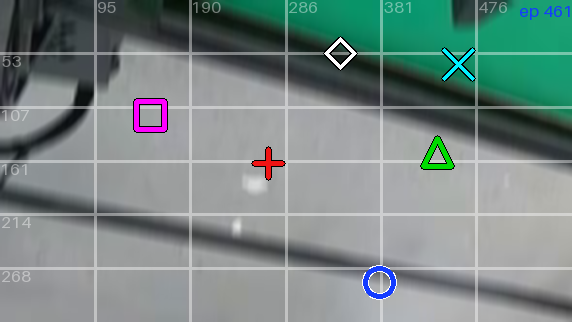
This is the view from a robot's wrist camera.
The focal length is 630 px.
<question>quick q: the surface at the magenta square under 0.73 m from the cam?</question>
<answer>No</answer>
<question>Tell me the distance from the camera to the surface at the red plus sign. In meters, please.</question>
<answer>The surface at the red plus sign has a depth from the camera of 1.59 m.</answer>
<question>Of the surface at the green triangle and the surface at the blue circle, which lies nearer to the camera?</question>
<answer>Depth-wise, of the surface at the green triangle and the surface at the blue circle, the nearer is the surface at the green triangle.</answer>
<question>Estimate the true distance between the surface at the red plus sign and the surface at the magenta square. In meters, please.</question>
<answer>distance from the surface at the red plus sign to the surface at the magenta square is roughly 0.31 m</answer>
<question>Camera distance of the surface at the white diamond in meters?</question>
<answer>From where the picture was taken, the surface at the white diamond is about 0.32 m away.</answer>
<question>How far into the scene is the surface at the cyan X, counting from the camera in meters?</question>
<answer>Looking through the camera, the surface at the cyan X is about 0.33 m away.</answer>
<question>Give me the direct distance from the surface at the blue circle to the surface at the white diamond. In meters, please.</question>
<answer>The direct distance between the surface at the blue circle and the surface at the white diamond works out to 1.68 m.</answer>
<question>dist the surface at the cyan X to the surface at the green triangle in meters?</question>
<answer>A straight line from the surface at the cyan X to the surface at the green triangle would be 1.26 m long.</answer>
